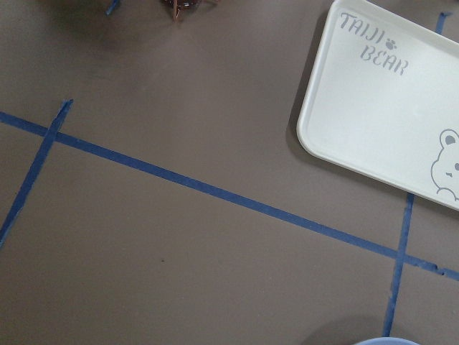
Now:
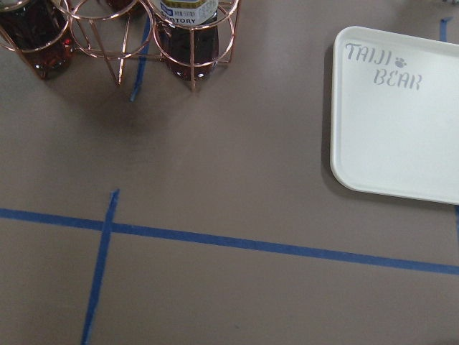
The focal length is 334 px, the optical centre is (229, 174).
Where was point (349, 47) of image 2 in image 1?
[344, 16]
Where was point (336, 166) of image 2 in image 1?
[302, 129]
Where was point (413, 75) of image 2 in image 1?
[400, 60]
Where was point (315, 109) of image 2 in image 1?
[295, 69]
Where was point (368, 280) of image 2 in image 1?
[306, 245]
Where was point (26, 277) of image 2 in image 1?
out of view
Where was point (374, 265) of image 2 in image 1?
[315, 232]
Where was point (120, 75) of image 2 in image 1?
out of view
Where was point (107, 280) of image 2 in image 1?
[39, 187]
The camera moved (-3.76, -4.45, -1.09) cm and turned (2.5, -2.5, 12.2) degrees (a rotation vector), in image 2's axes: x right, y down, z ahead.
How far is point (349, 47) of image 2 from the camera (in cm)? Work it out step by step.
In image 1: (344, 16)
Lens distortion: small
Without the rotation = (344, 16) rotated by (-2.5, 2.5, -12.2) degrees = (323, 9)
Shift in y = 9 - 47 = -38 px
Pixels from centre = 9 - 174 = -165 px
Depth = (focal length * move down - pixels from centre * move ahead) / shift = (334 * (-4.45) - (-165) * (-1.09)) / (-38) = (-1486.3 - 179.85) / (-38) = -1666.15 / (-38) = 43.8 cm
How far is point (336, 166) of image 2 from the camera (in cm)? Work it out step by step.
In image 1: (302, 129)
Lens distortion: small
Without the rotation = (302, 129) rotated by (-2.5, 2.5, -12.2) degrees = (307, 127)
Shift in y = 127 - 166 = -39 px
Pixels from centre = 127 - 174 = -47 px
Depth = (focal length * move down - pixels from centre * move ahead) / shift = (334 * (-4.45) - (-47) * (-1.09)) / (-39) = (-1486.3 - 51.23) / (-39) = -1537.53 / (-39) = 39.4 cm
